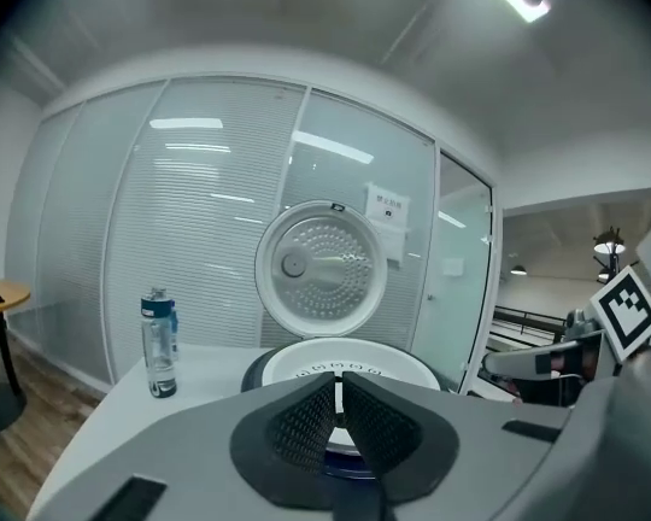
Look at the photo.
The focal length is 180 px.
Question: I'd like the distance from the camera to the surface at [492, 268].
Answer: Roughly 144.1 centimetres.

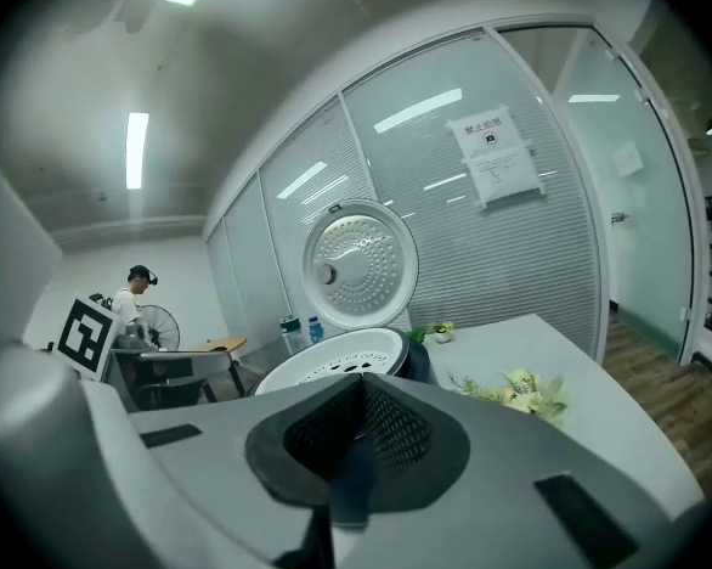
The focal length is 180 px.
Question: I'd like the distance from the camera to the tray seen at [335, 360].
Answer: Roughly 33.8 centimetres.

